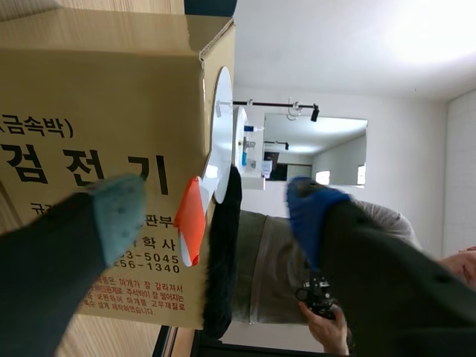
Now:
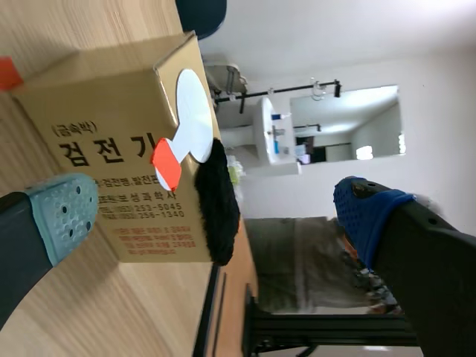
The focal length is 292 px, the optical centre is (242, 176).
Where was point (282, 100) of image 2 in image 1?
[257, 113]
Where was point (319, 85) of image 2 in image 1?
[298, 106]
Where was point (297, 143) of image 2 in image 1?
[265, 158]
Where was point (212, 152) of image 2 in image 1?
[228, 186]
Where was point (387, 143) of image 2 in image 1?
[346, 172]
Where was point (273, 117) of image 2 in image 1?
[245, 128]
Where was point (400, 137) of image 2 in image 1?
[360, 168]
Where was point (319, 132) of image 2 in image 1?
[286, 150]
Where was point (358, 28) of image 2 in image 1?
[342, 59]
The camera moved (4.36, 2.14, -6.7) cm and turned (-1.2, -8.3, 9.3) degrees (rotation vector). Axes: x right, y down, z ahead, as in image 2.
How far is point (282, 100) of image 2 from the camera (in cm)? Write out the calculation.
Same point in image 1: (257, 113)
Lens distortion: small
Corrected for the turn = (257, 113) rotated by (1.2, 8.3, -9.3) degrees = (289, 100)
Parallax in x = 289 - 282 = 7 px, too small to triangulate
Estimated depth ~ 263.4 cm
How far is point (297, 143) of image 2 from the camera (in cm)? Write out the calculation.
Same point in image 1: (265, 158)
Lens distortion: small
Corrected for the turn = (265, 158) rotated by (1.2, 8.3, -9.3) degrees = (304, 144)
Parallax in x = 304 - 297 = 7 px, too small to triangulate
Estimated depth ~ 290.4 cm
